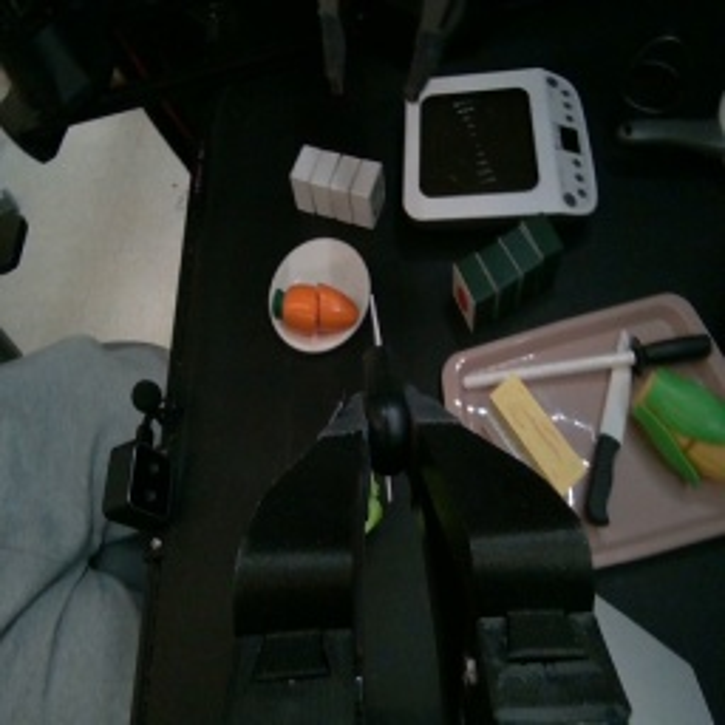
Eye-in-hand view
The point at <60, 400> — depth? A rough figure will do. 55 centimeters.
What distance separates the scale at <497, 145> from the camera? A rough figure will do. 43 centimeters.
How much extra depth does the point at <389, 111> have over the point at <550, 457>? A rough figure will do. 18 centimeters.
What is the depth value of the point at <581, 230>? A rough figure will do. 41 centimeters.
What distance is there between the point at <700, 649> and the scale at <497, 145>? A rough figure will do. 34 centimeters.
